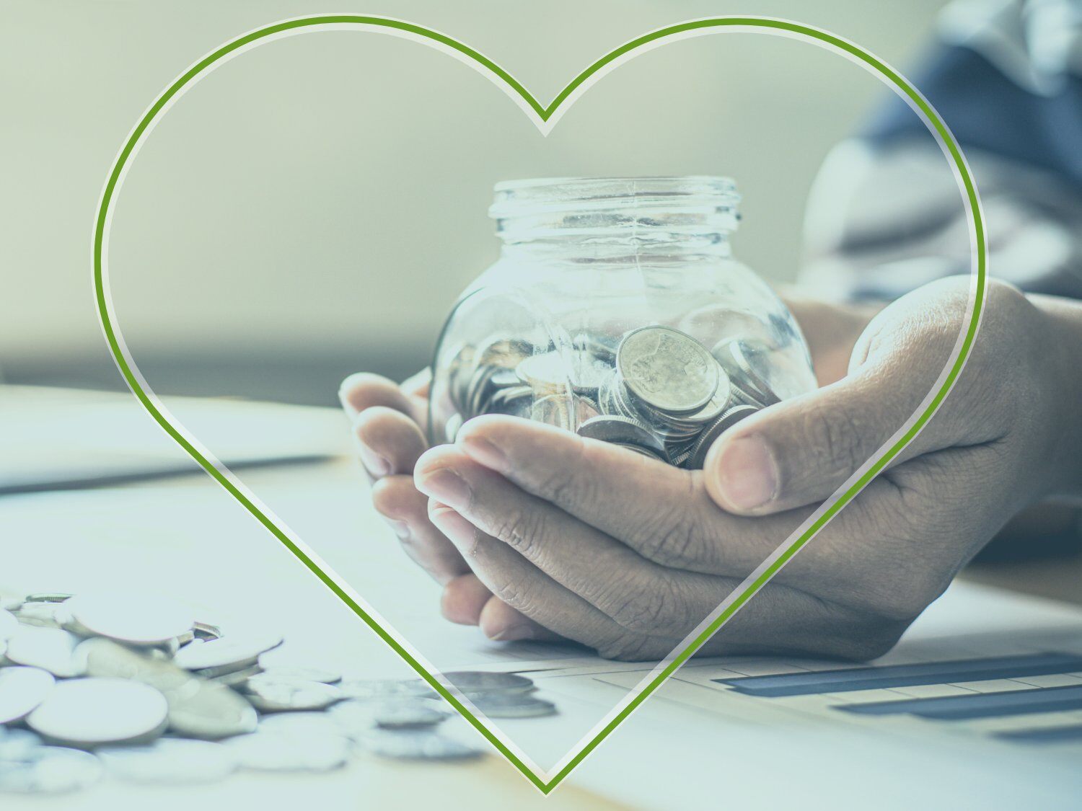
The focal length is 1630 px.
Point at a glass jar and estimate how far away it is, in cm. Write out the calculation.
Pixel: (617, 319)
Endpoints: (451, 316), (795, 322)
Size in pixels = sqrt((795 - 451)^2 + (322 - 316)^2) = 344 px
Physical size ≈ 7.9 cm
Depth = focal length * physical size / size in pixels = 1630 * 7.9 / 344 = 37.4 cm
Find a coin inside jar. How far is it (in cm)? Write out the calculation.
Pixel: (668, 369)
Endpoints: (620, 344), (713, 393)
Size in pixels = sqrt((713 - 620)^2 + (393 - 344)^2) = 105 px
Physical size ≈ 2.3 cm
Depth = focal length * physical size / size in pixels = 1630 * 2.3 / 105 = 35.7 cm
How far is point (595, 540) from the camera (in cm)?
35.6
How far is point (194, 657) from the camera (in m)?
0.388
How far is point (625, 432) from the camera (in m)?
0.351
